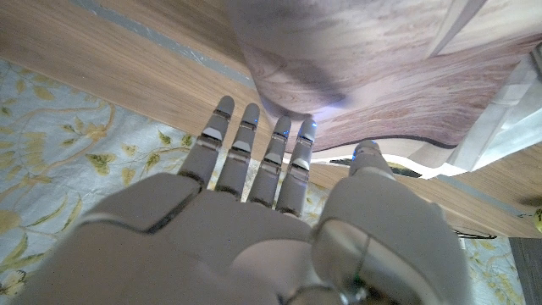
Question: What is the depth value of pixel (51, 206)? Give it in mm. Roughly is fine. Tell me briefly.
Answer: 370 millimeters.

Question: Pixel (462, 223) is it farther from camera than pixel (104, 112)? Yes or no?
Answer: yes

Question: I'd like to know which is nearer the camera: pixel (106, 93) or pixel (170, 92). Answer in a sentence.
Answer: The closer one is pixel (170, 92).

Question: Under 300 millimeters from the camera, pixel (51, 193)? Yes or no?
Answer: no

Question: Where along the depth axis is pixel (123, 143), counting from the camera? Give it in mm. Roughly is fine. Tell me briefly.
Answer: Roughly 431 millimeters.

